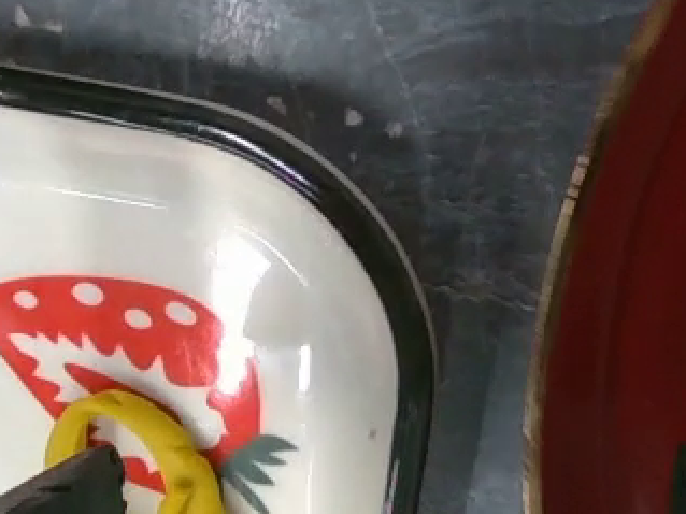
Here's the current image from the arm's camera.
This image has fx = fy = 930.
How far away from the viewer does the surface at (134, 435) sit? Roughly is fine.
19 centimetres

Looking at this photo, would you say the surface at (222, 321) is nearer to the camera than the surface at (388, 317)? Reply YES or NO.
NO

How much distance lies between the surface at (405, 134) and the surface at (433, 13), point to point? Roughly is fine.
2 centimetres

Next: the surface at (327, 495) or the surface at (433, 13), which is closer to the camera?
The surface at (433, 13)

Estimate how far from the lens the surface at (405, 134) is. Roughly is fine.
16 centimetres

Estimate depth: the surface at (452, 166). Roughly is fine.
16 centimetres

